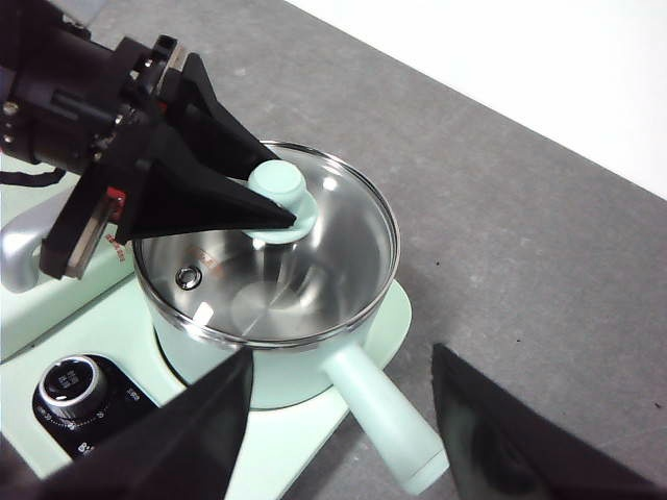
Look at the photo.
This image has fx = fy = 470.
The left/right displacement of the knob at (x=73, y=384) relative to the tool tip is 15.9 cm left.
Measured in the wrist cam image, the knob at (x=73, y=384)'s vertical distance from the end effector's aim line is 10.4 cm down.
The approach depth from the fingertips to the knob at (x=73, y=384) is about 12.7 cm.
